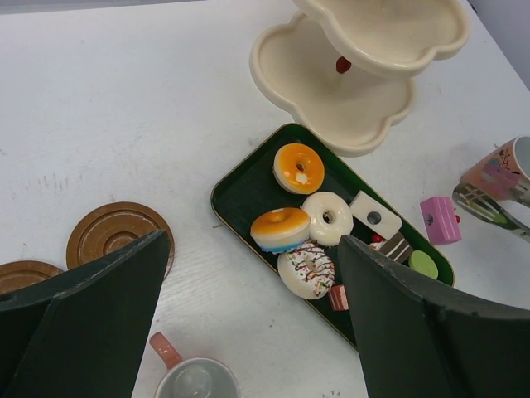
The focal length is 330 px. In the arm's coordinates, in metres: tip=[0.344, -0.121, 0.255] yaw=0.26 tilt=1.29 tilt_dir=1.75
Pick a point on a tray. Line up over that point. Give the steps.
Tray: pixel (249, 191)
Where the gripper would land: (203, 296)
Gap right in the picture ≈ 0.048 m
Gap up in the picture ≈ 0.132 m
Picture right, in the arm's axes = (cos(yaw), sin(yaw)) = (cos(0.26), sin(0.26)) = (0.966, 0.257)
Picture up, in the arm's axes = (-sin(yaw), cos(yaw)) = (-0.257, 0.966)
Move = gap right × picture right + gap up × picture up = 0.048 × (0.966, 0.257) + 0.132 × (-0.257, 0.966) = (0.012, 0.140) m
Goal = tip + move = (0.344, -0.121) + (0.012, 0.140) = (0.356, 0.019) m
Distance to move = √(0.012² + 0.140²) = 0.141 m
Lined up already (within 0.02 m)? 0.141 ≥ 0.02, so no
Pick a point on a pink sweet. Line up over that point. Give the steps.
Pink sweet: pixel (442, 228)
Where the gripper would land: (203, 296)
Gap right in the picture ≈ 0.322 m
Gap up in the picture ≈ 0.101 m
Picture right, in the arm's axes = (cos(yaw), sin(yaw)) = (cos(0.26), sin(0.26)) = (0.966, 0.257)
Picture up, in the arm's axes = (-sin(yaw), cos(yaw)) = (-0.257, 0.966)
Move = gap right × picture right + gap up × picture up = 0.322 × (0.966, 0.257) + 0.101 × (-0.257, 0.966) = (0.285, 0.180) m
Goal = tip + move = (0.344, -0.121) + (0.285, 0.180) = (0.629, 0.059) m
Distance to move = √(0.285² + 0.180²) = 0.337 m
Lined up already (within 0.02 m)? 0.337 ≥ 0.02, so no
